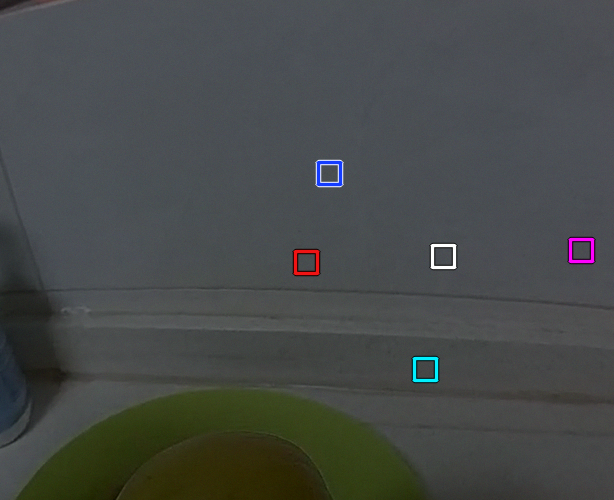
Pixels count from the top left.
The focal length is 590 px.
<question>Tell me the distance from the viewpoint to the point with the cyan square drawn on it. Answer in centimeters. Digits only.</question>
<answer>35.5</answer>
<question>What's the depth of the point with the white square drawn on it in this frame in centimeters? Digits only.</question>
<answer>33.4</answer>
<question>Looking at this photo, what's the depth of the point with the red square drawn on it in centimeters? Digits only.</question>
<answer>34.6</answer>
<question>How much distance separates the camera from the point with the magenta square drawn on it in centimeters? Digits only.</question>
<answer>32.1</answer>
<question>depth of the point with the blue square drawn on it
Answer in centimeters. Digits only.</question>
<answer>31.8</answer>
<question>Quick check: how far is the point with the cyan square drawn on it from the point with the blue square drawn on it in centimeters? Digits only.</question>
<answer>13.4</answer>
